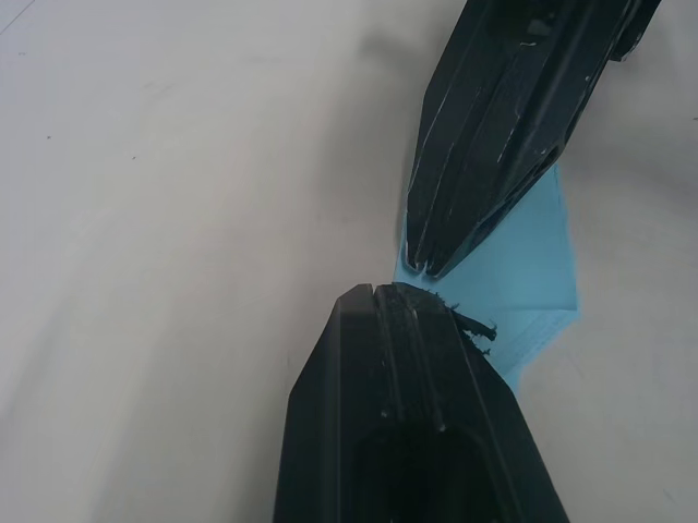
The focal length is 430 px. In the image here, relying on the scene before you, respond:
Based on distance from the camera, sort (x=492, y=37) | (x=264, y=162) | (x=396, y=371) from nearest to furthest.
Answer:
(x=396, y=371) → (x=492, y=37) → (x=264, y=162)

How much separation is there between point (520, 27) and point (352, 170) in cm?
5.9

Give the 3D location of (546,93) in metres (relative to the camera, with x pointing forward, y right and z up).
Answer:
(0.085, 0.040, 0.033)

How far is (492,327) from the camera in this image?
0.095 m

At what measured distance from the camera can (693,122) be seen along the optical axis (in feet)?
0.385

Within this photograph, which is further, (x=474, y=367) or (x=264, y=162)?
(x=264, y=162)

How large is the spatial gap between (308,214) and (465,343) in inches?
2.81

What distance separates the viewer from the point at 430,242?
98 mm

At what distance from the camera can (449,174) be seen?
3.70 inches

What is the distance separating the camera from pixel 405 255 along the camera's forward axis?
0.108 meters

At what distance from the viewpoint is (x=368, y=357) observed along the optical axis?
0.205ft

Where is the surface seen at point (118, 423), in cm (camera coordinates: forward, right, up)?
(10.6, -5.8, -4.1)

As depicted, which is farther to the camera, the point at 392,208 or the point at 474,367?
the point at 392,208

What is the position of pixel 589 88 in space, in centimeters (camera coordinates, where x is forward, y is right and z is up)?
(8.5, 4.8, 3.4)

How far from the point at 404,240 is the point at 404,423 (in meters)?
0.064

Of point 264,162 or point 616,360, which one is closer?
point 616,360

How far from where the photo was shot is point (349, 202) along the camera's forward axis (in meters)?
0.125

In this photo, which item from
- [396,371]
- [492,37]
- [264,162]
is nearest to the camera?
[396,371]

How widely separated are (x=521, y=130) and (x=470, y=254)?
28mm

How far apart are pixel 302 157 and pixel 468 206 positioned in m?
0.064

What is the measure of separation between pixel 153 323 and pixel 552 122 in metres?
0.109

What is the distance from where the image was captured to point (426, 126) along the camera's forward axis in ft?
0.326

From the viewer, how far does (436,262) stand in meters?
0.098
